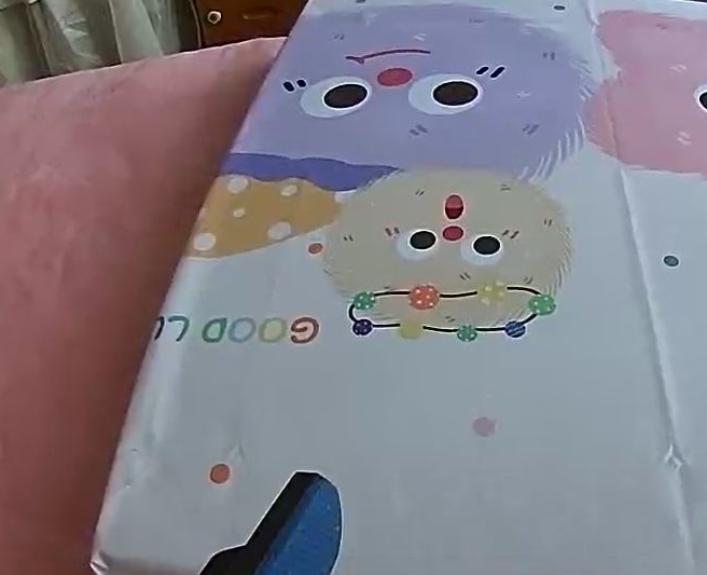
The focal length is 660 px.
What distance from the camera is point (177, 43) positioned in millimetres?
1707

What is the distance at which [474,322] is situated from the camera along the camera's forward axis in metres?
0.434

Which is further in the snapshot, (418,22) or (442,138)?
(418,22)

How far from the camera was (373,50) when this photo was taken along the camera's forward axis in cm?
68.4

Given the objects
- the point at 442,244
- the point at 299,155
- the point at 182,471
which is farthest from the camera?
the point at 299,155

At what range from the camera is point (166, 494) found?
0.394 m

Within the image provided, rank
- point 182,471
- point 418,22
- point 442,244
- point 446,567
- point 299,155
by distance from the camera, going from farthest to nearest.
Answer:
point 418,22 > point 299,155 > point 442,244 > point 182,471 > point 446,567

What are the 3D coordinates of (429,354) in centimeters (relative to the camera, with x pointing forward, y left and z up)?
(42.5, -4.9, -4.3)

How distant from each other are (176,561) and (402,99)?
0.442 metres

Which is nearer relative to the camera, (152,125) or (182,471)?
(182,471)

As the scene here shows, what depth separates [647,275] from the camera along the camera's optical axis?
0.434 m

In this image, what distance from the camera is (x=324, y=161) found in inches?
22.46

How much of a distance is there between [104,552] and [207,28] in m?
1.546

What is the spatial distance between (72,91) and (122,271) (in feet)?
1.629

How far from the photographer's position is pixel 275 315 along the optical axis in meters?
0.469

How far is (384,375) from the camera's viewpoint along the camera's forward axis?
1.380 feet

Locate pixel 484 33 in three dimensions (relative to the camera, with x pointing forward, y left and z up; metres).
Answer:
(0.676, -0.129, 0.275)

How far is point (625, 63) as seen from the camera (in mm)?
611

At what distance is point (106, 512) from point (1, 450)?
309 mm

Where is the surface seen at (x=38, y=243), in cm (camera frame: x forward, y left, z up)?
(80.5, 42.2, 6.0)

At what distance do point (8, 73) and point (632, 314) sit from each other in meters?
1.813

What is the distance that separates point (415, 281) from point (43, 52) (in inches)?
62.79

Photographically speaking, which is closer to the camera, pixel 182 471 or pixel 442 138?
pixel 182 471
